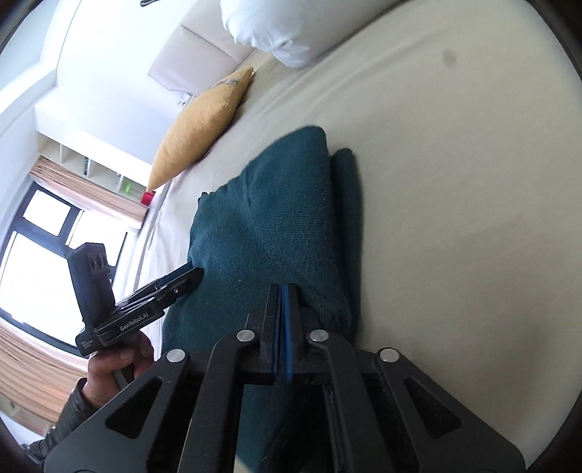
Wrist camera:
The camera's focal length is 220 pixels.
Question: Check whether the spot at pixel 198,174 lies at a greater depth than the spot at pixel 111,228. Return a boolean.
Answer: False

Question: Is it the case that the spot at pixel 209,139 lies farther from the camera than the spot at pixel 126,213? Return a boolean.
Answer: False

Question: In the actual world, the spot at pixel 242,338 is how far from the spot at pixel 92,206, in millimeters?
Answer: 2706

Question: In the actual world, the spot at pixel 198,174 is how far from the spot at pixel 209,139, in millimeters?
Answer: 100

